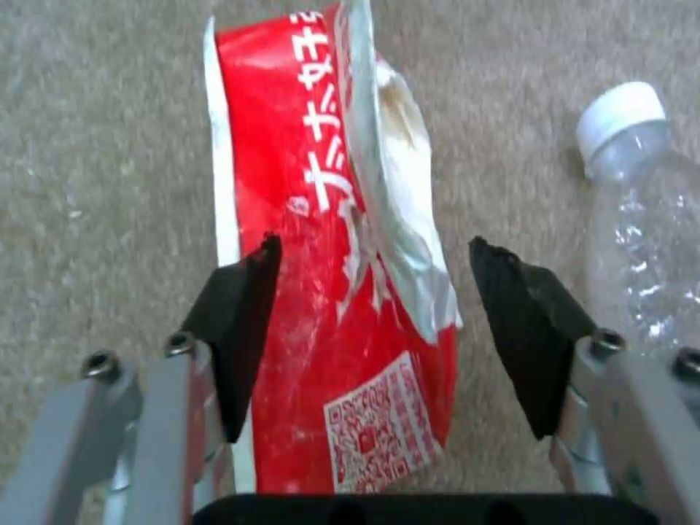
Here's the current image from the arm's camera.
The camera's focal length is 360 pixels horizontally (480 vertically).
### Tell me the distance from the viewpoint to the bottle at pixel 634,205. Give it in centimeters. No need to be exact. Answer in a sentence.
Relative to the camera, the bottle at pixel 634,205 sits at a depth of 16cm.

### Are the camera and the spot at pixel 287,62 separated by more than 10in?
no

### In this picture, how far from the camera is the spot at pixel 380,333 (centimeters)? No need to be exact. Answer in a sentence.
The spot at pixel 380,333 appears at a camera distance of 13cm.

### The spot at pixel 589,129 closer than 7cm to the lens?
no

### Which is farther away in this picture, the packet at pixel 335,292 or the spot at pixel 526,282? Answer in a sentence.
Between the spot at pixel 526,282 and the packet at pixel 335,292, the one that lies farther from the camera is the packet at pixel 335,292.

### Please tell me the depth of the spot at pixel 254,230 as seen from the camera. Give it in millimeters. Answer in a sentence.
From the lens, the spot at pixel 254,230 is about 132mm away.

